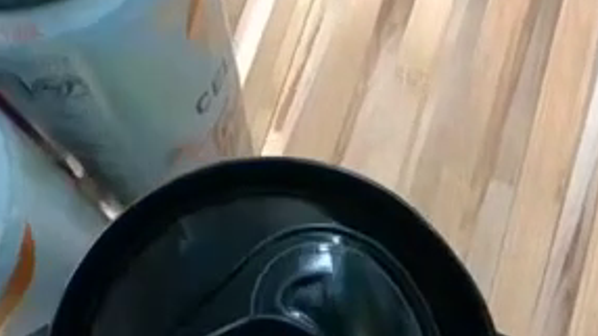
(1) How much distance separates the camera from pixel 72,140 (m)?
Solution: 0.146 m
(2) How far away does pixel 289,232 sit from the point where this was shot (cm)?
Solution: 8.6 cm
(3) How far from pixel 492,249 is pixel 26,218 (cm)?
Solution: 18.6 cm
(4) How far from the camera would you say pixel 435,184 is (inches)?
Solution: 10.2 in
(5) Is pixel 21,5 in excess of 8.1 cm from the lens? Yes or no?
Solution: Yes
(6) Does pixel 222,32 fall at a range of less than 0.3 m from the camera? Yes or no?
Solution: Yes
